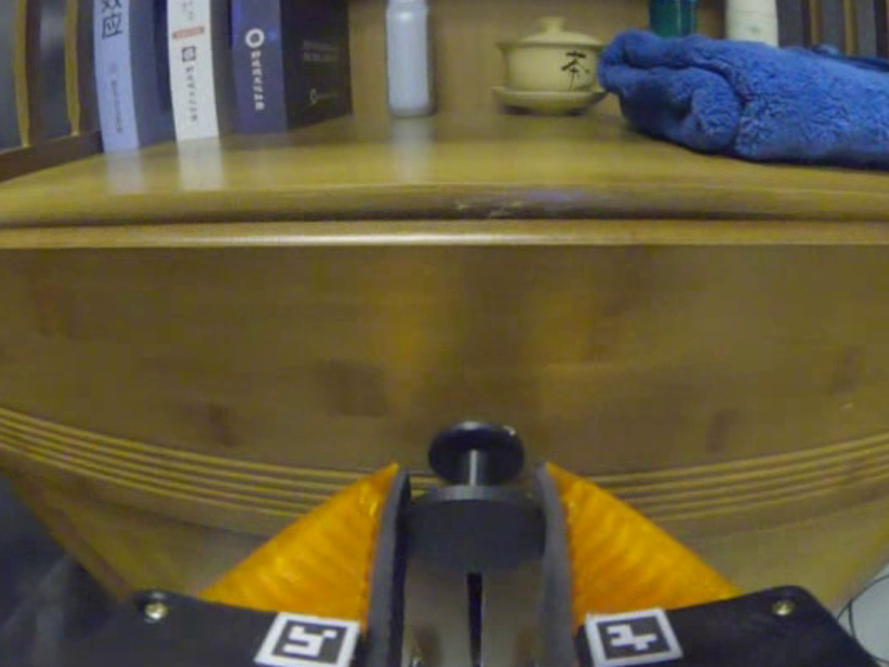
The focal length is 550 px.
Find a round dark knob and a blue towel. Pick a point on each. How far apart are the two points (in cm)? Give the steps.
Round dark knob: pixel (475, 453), depth ≈ 13.9 cm
Blue towel: pixel (736, 97), depth ≈ 17.5 cm
Gap across the image ≈ 16.0 cm
Depth gap = 17.5 − 13.9 = 3.6 cm
Distance = √(gap across the image² + depth gap²) = √(16.0² + 3.6²) = 16.4 cm
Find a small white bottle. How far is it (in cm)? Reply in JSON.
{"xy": [408, 64], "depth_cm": 36.7}
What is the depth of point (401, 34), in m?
0.356
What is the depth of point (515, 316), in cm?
13.2
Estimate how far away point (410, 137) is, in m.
0.250
